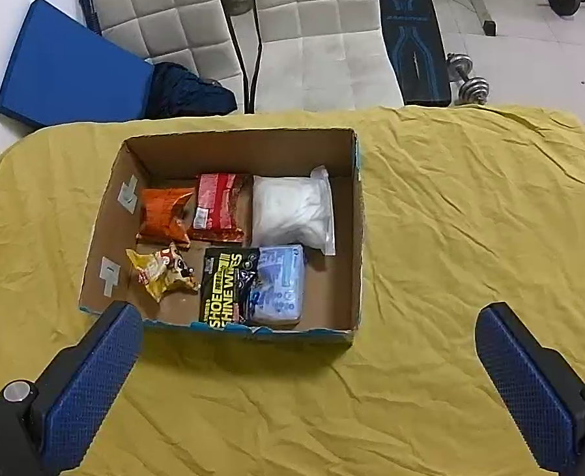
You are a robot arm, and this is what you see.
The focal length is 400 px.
The yellow snack bag near (161, 268) appears at a camera distance of 48.3 cm.
From the lens, the red packet near (217, 207) is about 53.3 cm away.
The camera is separated from the black shoe shine wipes pack near (223, 285) by 49.8 cm.
Relative to the camera, the light blue pack near (279, 283) sits at a depth of 47.3 cm.
Looking through the camera, the open cardboard box near (356, 229) is about 45.8 cm away.
